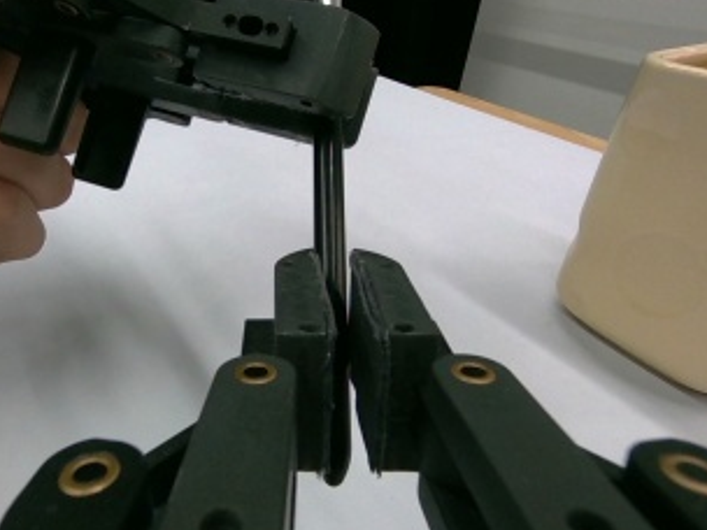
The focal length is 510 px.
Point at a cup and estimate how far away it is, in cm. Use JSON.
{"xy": [673, 270], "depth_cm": 17.6}
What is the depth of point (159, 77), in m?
0.14
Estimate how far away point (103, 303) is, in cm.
23.0
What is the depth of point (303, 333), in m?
0.07
